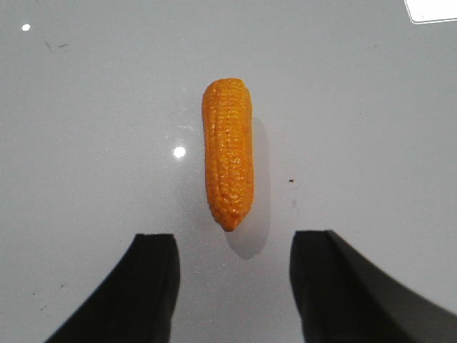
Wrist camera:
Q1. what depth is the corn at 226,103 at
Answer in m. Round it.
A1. ~0.29m.

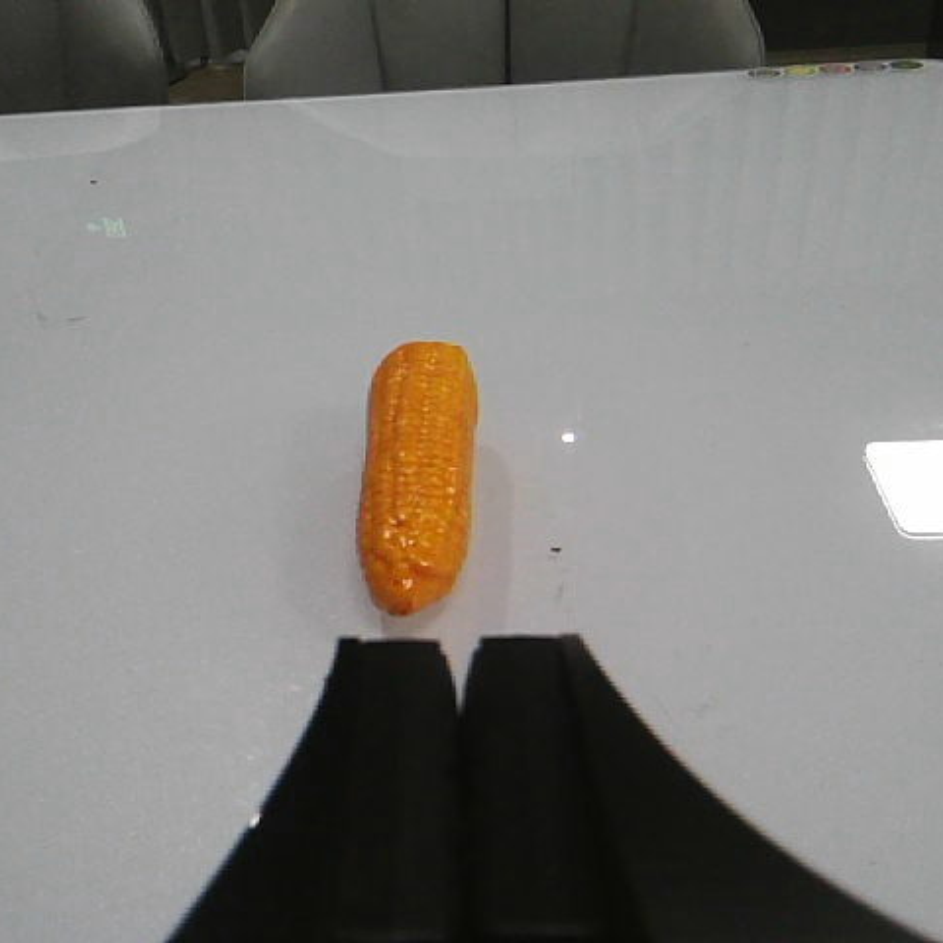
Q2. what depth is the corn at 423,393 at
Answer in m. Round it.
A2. ~0.36m.

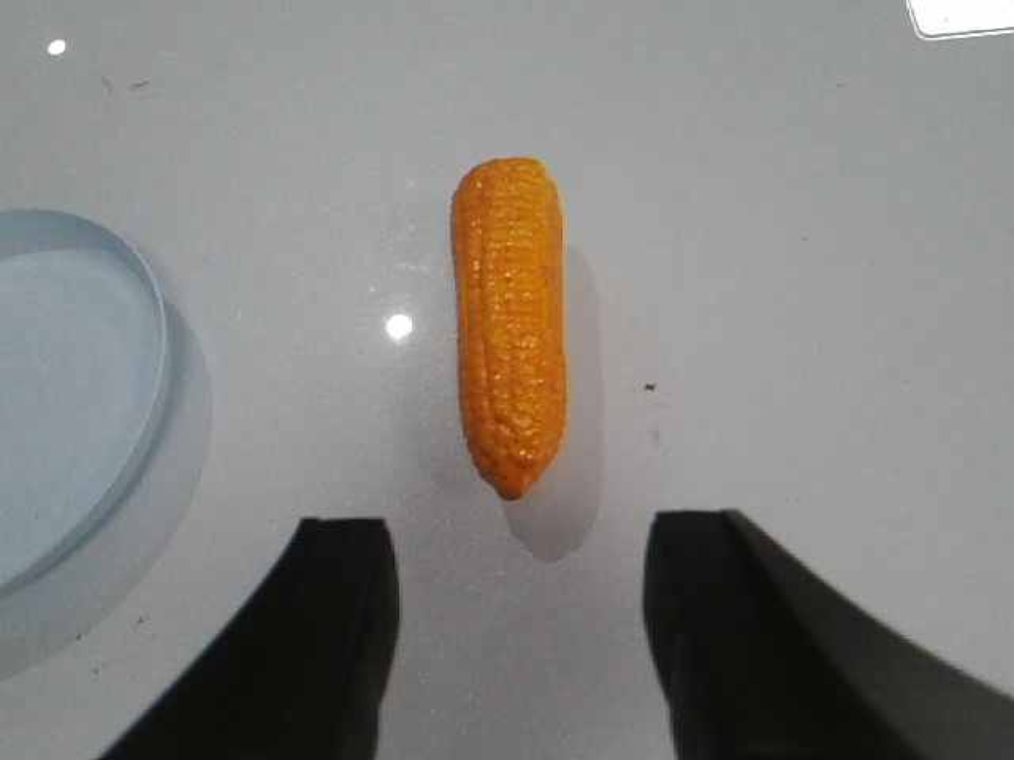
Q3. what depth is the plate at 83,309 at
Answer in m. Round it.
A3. ~0.35m.

